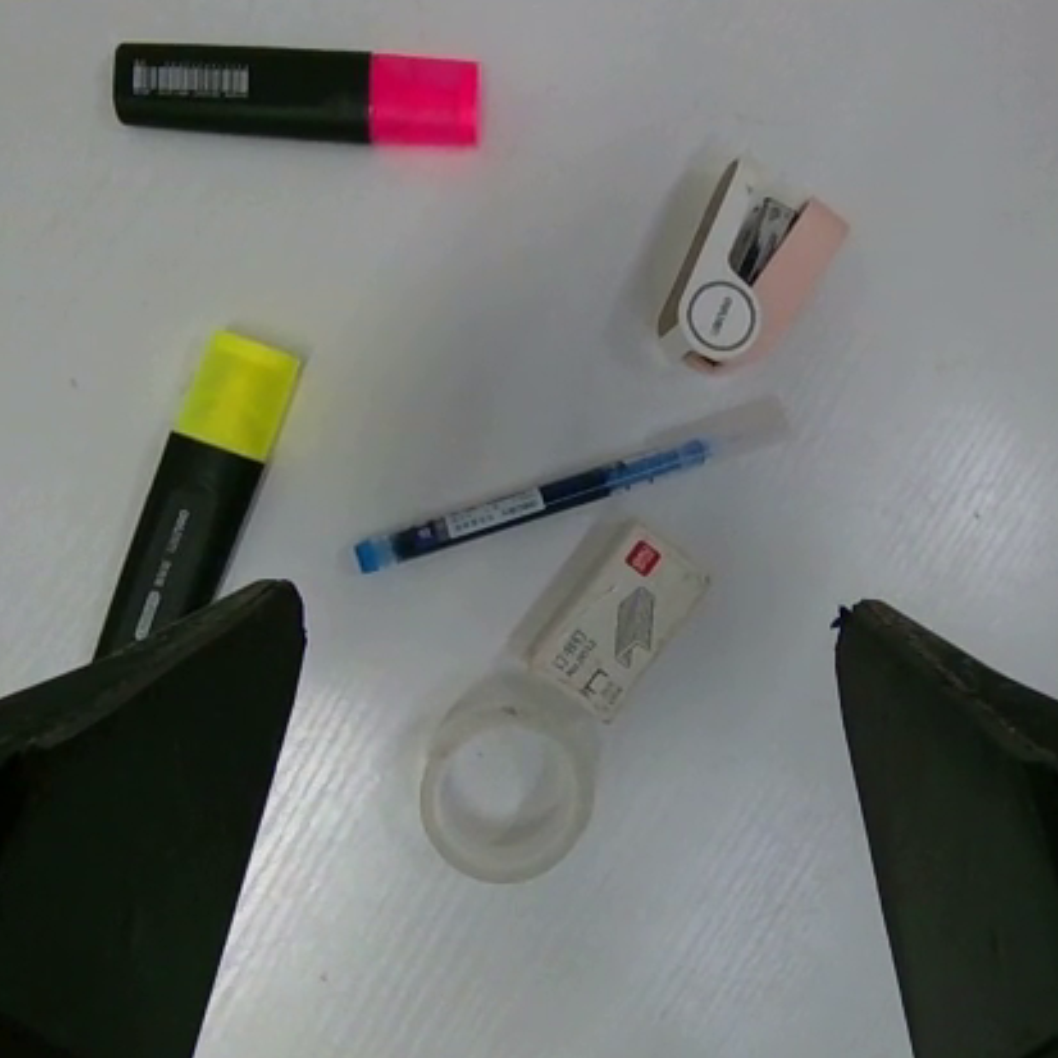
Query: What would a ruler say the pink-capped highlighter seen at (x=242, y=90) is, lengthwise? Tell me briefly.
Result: At full length, the pink-capped highlighter seen at (x=242, y=90) measures close to 105mm.
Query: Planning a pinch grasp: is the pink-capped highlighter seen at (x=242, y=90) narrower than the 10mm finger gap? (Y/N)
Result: N.
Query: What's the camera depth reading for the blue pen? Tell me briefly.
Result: Measured from the camera, the blue pen is 309mm away.
